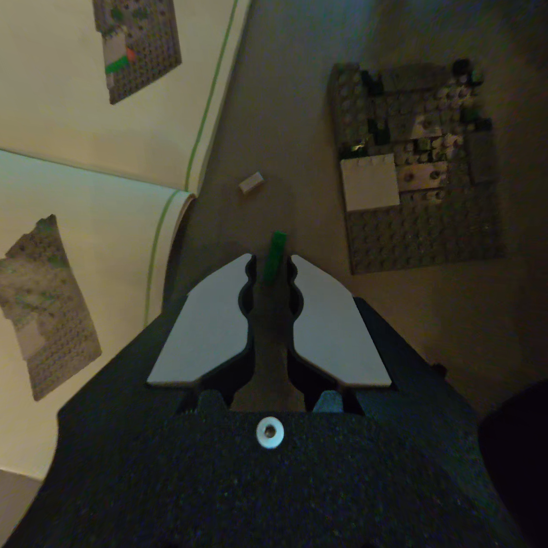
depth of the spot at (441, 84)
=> ~0.148 m
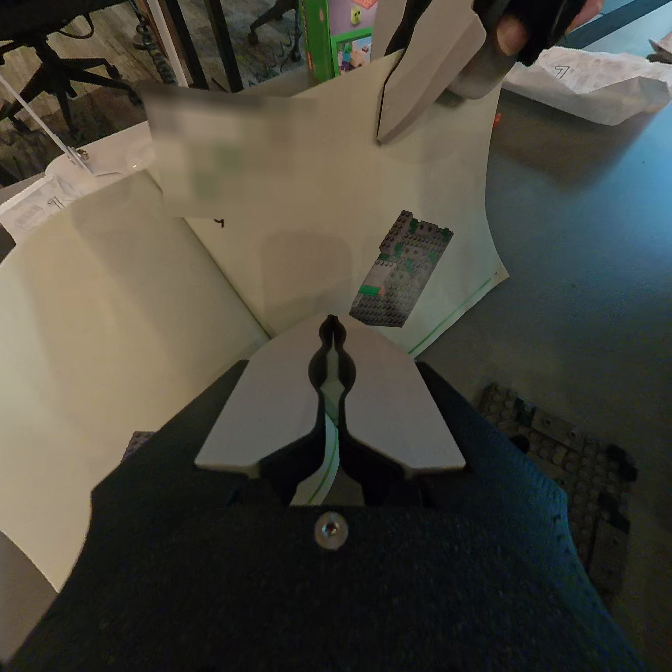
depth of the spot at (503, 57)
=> ~0.133 m
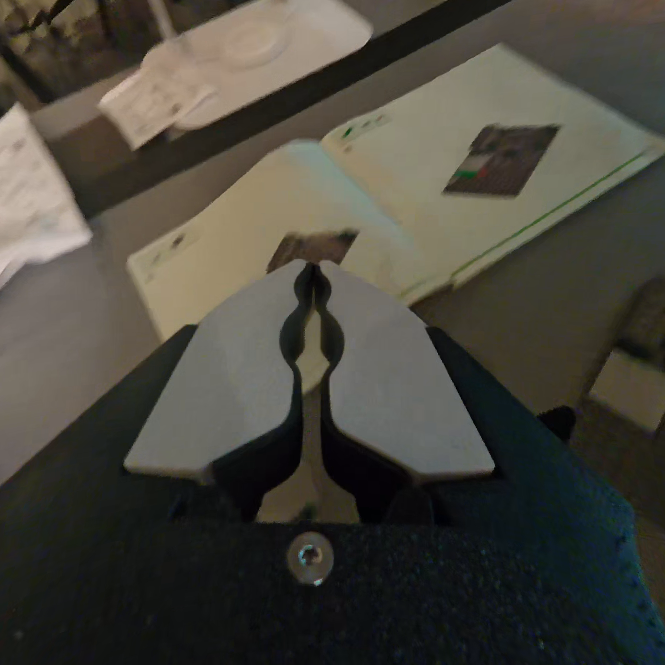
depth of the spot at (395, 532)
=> ~0.056 m
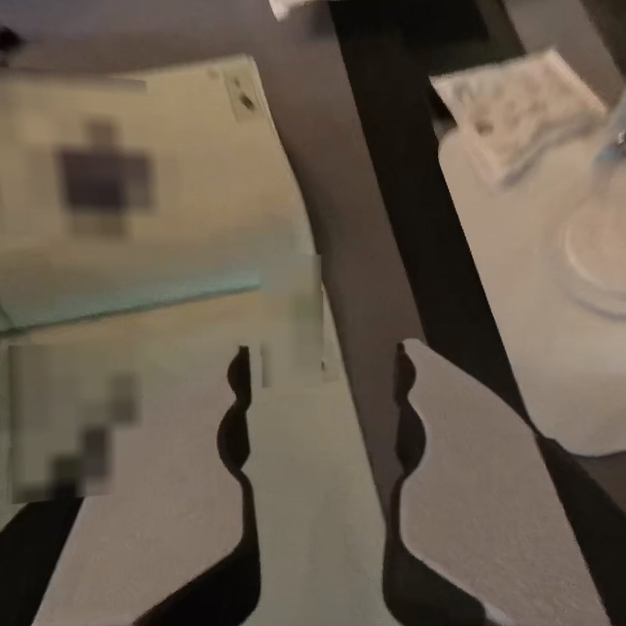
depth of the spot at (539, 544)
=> ~0.068 m
